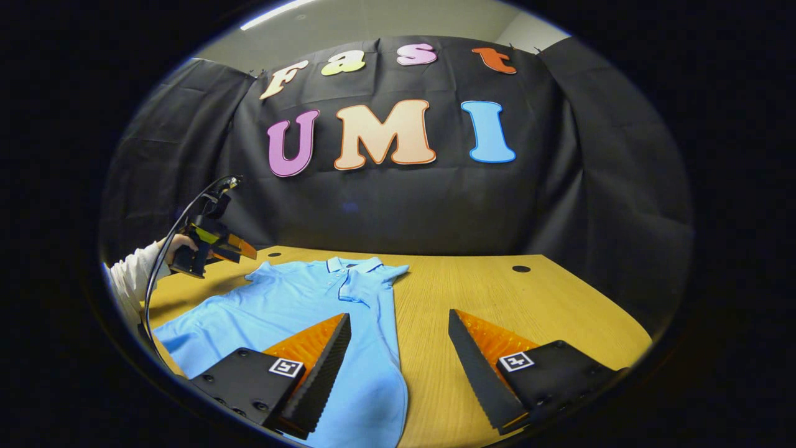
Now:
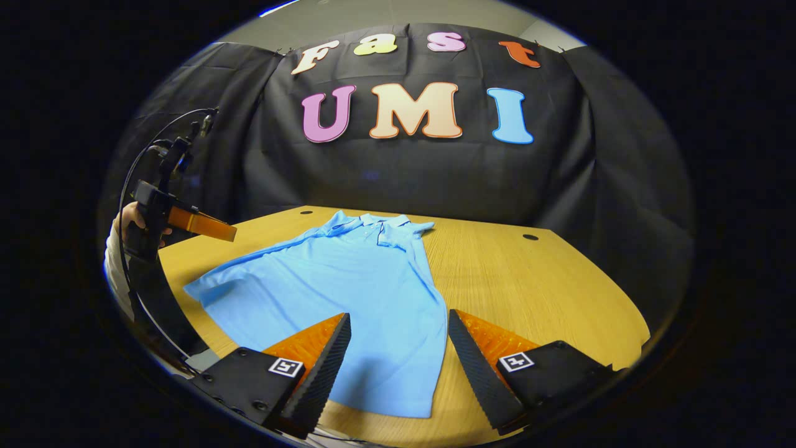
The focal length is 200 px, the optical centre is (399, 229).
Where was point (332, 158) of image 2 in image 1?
[298, 194]
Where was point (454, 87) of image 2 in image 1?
[424, 104]
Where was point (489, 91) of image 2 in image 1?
[463, 105]
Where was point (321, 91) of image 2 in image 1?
[286, 118]
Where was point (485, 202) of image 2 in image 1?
[467, 233]
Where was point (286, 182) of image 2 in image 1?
[256, 221]
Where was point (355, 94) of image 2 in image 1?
[319, 120]
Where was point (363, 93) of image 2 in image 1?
[327, 118]
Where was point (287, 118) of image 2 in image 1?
[254, 149]
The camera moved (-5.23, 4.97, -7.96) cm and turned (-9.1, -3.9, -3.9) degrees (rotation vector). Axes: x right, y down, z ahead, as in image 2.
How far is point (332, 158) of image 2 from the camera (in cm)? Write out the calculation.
Match in image 1: (298, 194)
Lens distortion: too large to triangulate
Depth by eye ≈ 80.3 cm
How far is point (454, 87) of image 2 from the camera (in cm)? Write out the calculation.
Match in image 1: (424, 104)
Lens distortion: too large to triangulate
Depth by eye ≈ 59.0 cm
